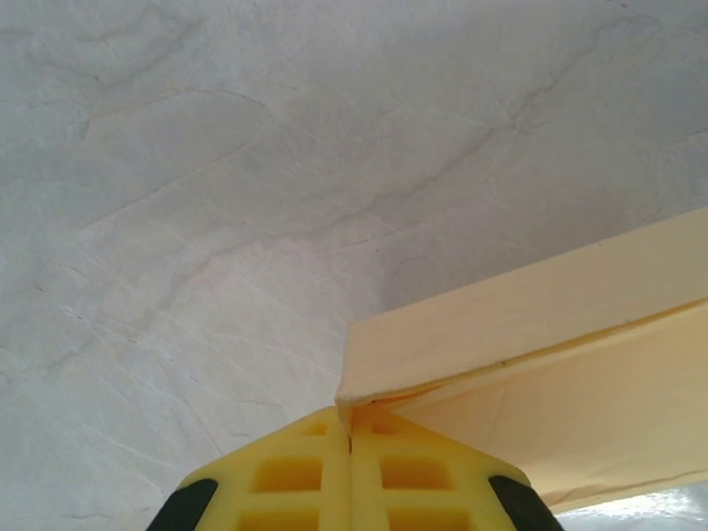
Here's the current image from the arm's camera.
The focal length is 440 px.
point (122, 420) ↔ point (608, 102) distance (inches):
11.2
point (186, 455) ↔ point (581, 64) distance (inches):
10.5
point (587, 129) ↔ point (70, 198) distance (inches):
10.2
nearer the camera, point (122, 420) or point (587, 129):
point (587, 129)
